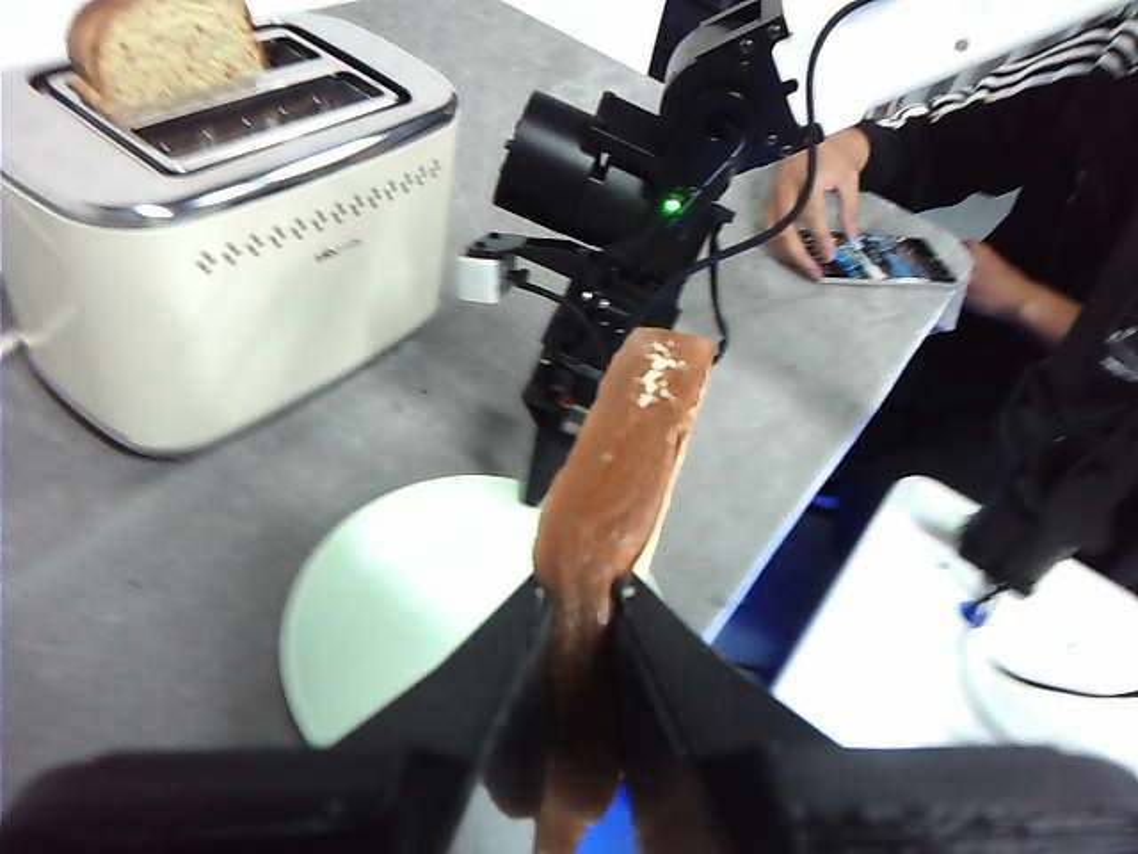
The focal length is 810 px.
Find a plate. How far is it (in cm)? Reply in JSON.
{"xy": [400, 595], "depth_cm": 44.8}
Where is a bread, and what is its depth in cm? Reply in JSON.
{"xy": [612, 463], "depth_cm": 12.5}
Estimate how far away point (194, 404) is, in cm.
44.9
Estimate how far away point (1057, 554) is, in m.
0.511
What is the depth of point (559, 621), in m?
0.116
